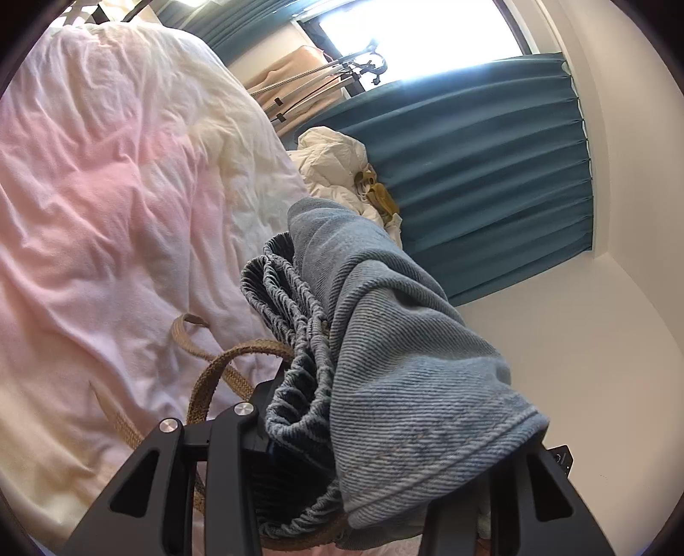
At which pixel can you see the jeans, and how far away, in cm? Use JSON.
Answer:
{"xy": [384, 367], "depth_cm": 7.1}

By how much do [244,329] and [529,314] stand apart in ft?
6.596

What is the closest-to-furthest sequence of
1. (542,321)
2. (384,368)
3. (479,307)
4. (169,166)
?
(384,368) → (169,166) → (542,321) → (479,307)

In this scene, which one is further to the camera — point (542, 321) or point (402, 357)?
point (542, 321)

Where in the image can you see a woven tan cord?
(222, 367)

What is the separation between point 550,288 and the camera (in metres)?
1.611

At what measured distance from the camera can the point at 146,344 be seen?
16.3cm

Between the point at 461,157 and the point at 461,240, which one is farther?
the point at 461,240

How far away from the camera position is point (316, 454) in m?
0.071

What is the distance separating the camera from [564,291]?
4.972 ft

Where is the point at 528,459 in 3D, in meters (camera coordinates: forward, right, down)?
(0.049, 0.054, 0.048)

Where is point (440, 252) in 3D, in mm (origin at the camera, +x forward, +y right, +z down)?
(1756, 703, -278)

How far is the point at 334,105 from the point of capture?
3.754 feet

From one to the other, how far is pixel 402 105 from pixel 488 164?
25.37 inches

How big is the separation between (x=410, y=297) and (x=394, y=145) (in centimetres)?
149.9

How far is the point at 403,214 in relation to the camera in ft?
5.229

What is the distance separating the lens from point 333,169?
1.025 m

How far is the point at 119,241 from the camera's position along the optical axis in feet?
0.502

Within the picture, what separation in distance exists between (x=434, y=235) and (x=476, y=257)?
0.418m
